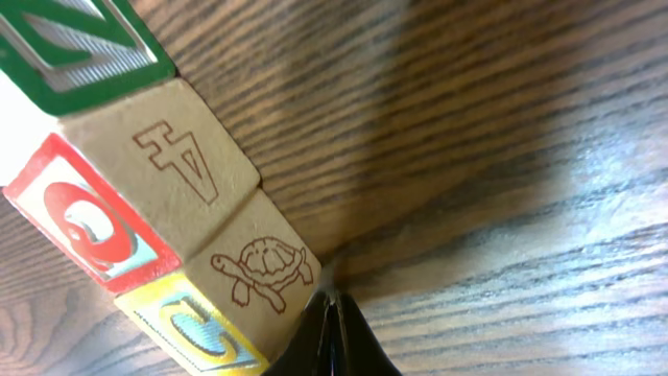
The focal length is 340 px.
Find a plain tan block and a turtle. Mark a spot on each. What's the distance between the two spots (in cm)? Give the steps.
Plain tan block: at (159, 147), depth ≈ 6.5 cm
Turtle: at (269, 265), depth ≈ 7.9 cm
Difference in the image plane ≈ 3.2 cm
Depth difference = 7.9 − 6.5 = 1.4 cm
Straight-line distance = √(difference in the image plane² + depth difference²) = √(3.2² + 1.4²) = 3.5 cm
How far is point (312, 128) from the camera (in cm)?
7.4
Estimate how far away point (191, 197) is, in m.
0.067
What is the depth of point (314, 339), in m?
0.066
